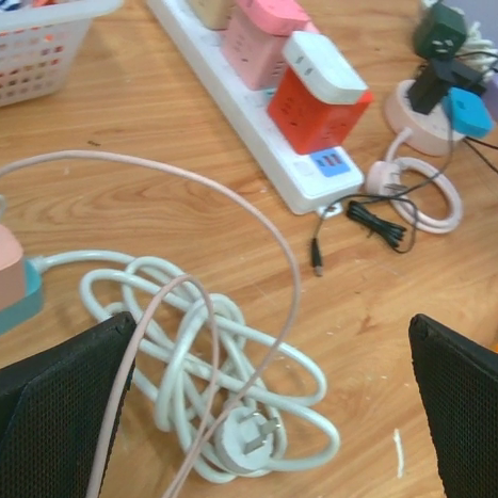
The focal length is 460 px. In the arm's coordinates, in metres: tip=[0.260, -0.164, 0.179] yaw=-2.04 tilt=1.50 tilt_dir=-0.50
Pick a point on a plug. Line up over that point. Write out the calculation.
Plug: at (242, 439)
Where the gripper would land: (184, 428)
Gap right in the picture ≈ 0.030 m
Gap up in the picture ≈ -0.006 m
Picture right, in the arm's axes = (cos(yaw), sin(yaw)) = (cos(-2.04), sin(-2.04)) = (-0.452, -0.892)
Picture up, in the arm's axes = (-sin(yaw), cos(yaw)) = (0.892, -0.452)
Move = gap right · picture right + gap up · picture up = 0.030 · (-0.452, -0.892) + (-0.006) · (0.892, -0.452) = (-0.019, -0.024) m
Target = tip + move = (0.260, -0.164) + (-0.019, -0.024) = (0.241, -0.188) m
Length of the move = √((-0.019)² + (-0.024)²) = 0.031 m
Lined up before moving (within 0.02 m)? 0.031 ≥ 0.02, so no
